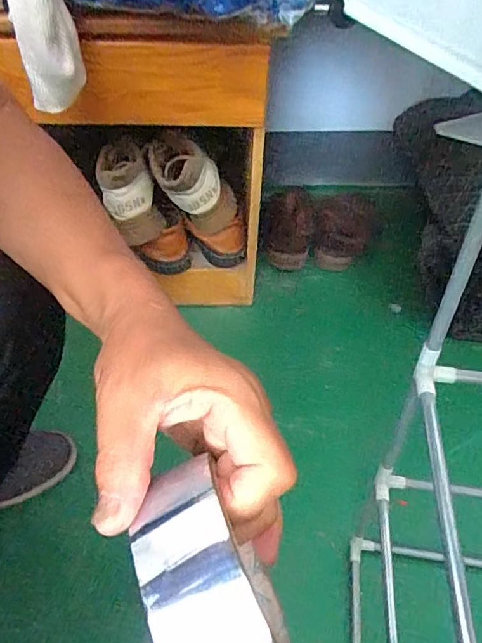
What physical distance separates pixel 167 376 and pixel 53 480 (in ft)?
1.678

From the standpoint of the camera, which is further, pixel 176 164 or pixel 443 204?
pixel 443 204

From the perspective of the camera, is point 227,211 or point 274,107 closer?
point 227,211

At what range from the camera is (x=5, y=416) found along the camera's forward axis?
26.15 inches

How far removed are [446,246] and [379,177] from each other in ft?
1.114

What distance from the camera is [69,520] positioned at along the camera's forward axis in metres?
0.644

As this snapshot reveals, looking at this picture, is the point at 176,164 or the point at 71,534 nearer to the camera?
the point at 71,534

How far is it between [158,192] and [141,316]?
0.624m

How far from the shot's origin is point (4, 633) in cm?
56.9

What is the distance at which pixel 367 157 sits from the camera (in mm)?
1213

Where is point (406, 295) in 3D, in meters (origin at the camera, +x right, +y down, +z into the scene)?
(0.323, -0.050, 0.984)

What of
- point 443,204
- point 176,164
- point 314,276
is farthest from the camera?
point 443,204

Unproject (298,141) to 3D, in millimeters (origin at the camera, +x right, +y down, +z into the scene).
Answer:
(143, -450, 1263)

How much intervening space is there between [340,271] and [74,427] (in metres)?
0.611

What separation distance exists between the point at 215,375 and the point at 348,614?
1.615ft

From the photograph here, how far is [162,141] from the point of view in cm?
82.8

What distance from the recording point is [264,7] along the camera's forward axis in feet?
1.785

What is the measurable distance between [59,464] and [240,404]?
0.530 meters

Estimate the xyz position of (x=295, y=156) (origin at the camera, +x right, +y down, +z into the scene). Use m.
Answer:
(0.142, -0.428, 1.311)

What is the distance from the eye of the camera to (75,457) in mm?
672

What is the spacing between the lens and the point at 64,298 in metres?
0.308

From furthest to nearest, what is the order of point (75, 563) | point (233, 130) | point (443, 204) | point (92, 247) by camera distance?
point (443, 204) > point (233, 130) > point (75, 563) > point (92, 247)

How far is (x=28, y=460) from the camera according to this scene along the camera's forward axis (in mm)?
660
